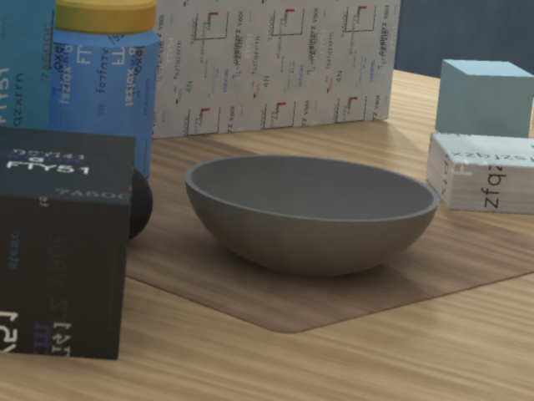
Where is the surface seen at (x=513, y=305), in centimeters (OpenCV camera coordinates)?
(11.3, 4.8, 99.1)

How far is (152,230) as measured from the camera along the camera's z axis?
1.055 meters

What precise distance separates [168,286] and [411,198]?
14.5cm

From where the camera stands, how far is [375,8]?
52.02 inches

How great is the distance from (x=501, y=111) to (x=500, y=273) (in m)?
0.283

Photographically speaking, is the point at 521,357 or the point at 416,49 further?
the point at 416,49

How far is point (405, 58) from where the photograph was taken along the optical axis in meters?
2.723

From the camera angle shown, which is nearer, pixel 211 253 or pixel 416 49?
pixel 211 253

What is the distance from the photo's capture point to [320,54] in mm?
1304

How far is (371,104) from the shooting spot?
134.0cm

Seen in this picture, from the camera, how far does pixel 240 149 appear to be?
1237 millimetres

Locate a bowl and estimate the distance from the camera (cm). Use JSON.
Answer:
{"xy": [313, 199], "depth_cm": 107.3}

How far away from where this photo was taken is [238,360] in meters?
0.881

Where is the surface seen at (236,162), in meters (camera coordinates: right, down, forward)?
(-0.015, -0.019, 1.063)

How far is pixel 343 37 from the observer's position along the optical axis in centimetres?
131.1

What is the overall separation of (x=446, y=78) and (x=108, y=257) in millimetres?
509

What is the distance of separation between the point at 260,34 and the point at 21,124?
0.273 m
